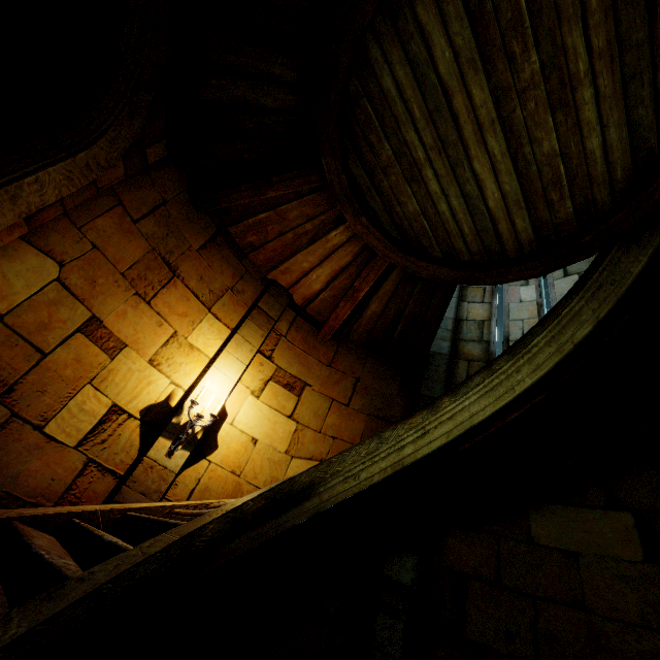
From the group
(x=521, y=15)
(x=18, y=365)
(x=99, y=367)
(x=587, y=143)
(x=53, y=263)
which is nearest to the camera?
(x=521, y=15)

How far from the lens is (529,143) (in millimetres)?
3424

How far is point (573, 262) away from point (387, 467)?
3254 millimetres

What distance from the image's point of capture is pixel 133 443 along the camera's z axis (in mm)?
4246

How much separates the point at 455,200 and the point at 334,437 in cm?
410

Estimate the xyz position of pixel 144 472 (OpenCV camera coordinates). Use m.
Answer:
(-2.31, 1.79, 4.12)

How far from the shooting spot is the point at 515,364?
11.2ft

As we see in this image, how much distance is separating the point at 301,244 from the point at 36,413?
418 centimetres

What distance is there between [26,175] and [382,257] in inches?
159

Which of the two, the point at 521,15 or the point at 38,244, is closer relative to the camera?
the point at 521,15

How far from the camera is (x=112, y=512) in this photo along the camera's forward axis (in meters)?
3.61

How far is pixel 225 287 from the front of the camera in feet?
19.1

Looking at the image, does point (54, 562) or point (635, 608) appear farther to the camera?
point (635, 608)

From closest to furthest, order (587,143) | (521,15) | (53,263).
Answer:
1. (521,15)
2. (587,143)
3. (53,263)

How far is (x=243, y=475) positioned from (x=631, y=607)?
4.80 m

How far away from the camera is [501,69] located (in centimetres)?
310

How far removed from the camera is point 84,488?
3799mm

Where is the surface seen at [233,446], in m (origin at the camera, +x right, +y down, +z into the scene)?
(-1.47, 1.76, 5.02)

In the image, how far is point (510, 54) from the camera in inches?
118

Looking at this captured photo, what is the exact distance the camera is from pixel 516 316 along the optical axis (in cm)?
730

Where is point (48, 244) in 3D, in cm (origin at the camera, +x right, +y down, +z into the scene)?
(-313, -95, 367)

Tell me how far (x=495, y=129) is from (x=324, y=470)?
12.4 ft

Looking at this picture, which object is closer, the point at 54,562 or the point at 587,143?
the point at 54,562
